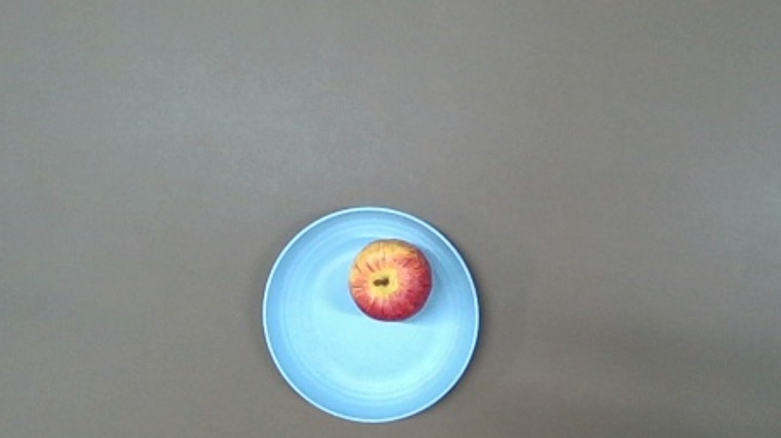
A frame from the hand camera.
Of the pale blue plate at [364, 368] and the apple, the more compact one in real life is the apple.
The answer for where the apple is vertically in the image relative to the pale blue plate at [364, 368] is up.
